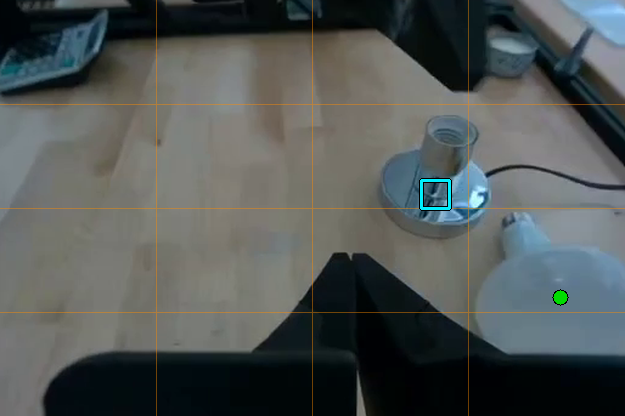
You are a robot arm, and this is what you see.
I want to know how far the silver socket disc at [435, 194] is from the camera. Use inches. Its depth is about 13.3 in.
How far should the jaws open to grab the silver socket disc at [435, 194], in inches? It's about 3.8 in across.
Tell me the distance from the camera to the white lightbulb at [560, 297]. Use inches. 11.7 in.
